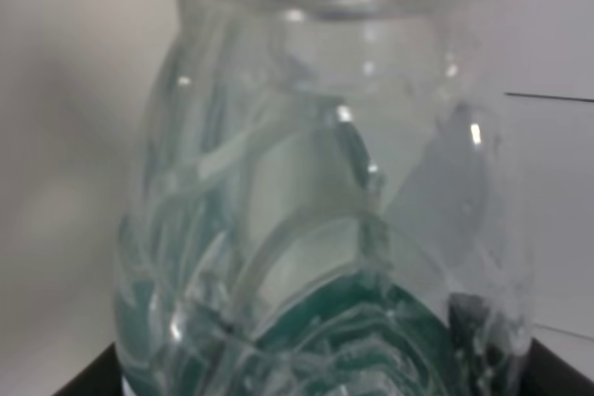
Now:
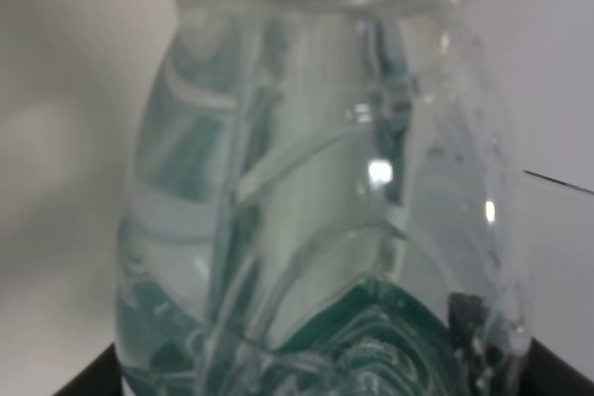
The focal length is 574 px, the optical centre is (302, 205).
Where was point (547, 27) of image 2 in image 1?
out of view
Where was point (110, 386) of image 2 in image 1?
on the gripper
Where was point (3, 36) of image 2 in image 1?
[9, 75]
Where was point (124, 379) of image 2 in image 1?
on the gripper
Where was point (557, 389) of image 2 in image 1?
on the gripper
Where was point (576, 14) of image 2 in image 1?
out of view
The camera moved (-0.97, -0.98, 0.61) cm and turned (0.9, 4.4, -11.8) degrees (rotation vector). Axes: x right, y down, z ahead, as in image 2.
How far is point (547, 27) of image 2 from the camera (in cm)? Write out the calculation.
Same point in image 1: out of view, so can't triangulate
Depth ≈ 35.7 cm
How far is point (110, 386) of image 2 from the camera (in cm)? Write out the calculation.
Same point in image 1: it moves with the camera, so can't triangulate
Depth ≈ 10.0 cm
